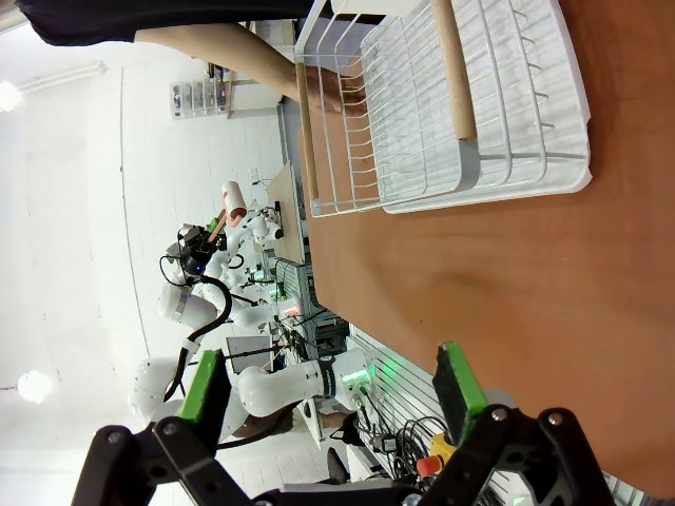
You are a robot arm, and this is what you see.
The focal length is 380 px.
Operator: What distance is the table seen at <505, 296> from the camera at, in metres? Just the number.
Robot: 0.41
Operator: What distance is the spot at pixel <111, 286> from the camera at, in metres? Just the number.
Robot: 3.51
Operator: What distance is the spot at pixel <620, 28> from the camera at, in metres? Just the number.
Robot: 0.20
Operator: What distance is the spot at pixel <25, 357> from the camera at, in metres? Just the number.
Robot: 3.11
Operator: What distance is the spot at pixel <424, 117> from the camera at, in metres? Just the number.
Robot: 0.52
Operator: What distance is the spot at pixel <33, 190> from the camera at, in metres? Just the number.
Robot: 3.14
